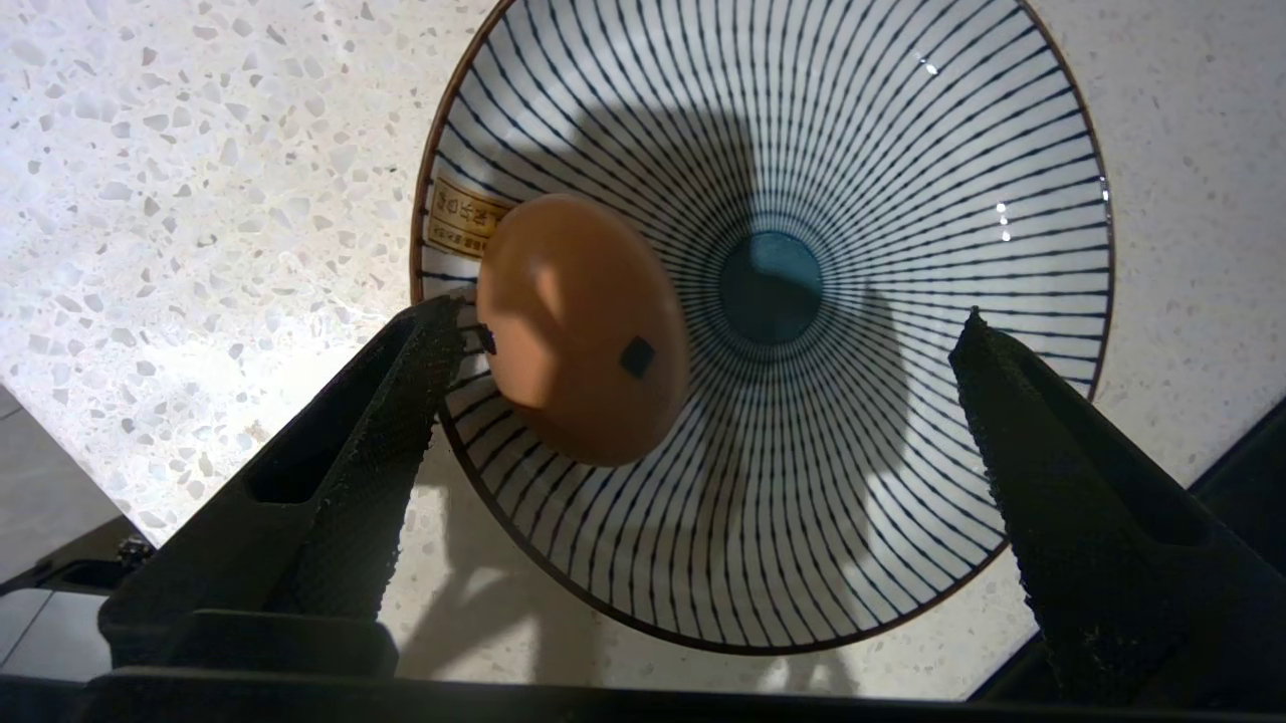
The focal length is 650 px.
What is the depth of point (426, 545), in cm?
15.9
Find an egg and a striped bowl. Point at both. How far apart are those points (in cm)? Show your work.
Egg: pixel (584, 325), depth ≈ 11.7 cm
Striped bowl: pixel (905, 481), depth ≈ 18.0 cm
Difference across the image ≈ 9.3 cm
Depth difference = 18.0 - 11.7 = 6.3 cm
Straight-line distance = sqrt(difference across the image^2 + depth difference^2) = sqrt(9.3^2 + 6.3^2) = 11.2 cm
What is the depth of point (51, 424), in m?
0.135
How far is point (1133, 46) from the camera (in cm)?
20.3
